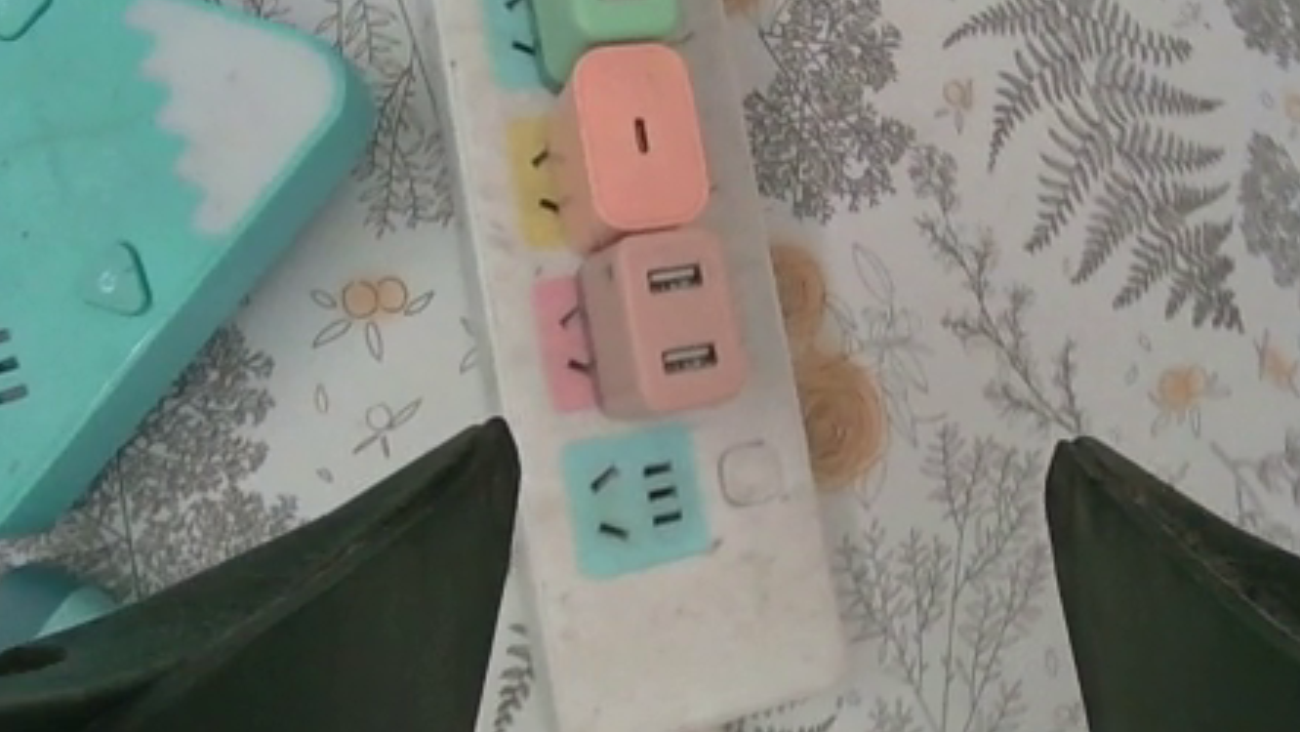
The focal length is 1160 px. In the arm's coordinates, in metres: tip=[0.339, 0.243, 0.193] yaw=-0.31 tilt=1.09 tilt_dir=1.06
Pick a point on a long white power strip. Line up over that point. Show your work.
Long white power strip: pixel (701, 625)
Spot straight below the gripper: (567, 489)
Error right in the image: about 0.036 m
Error up in the image: about -0.034 m
Image right, in the arm's axes = (cos(yaw), sin(yaw)) = (cos(-0.31), sin(-0.31)) = (0.952, -0.305)
Image up, in the arm's axes = (-sin(yaw), cos(yaw)) = (0.305, 0.952)
Move = error right * image right + error up * image up = 0.036 * (0.952, -0.305) + (-0.034) * (0.305, 0.952) = (0.024, -0.043) m
Goal = tip + move = (0.339, 0.243) + (0.024, -0.043) = (0.363, 0.200) m
Length of the move = sqrt(0.024^2 + (-0.043)^2) = 0.049 m
Lined up already (within 0.02 m)? 0.049 >= 0.02, so no
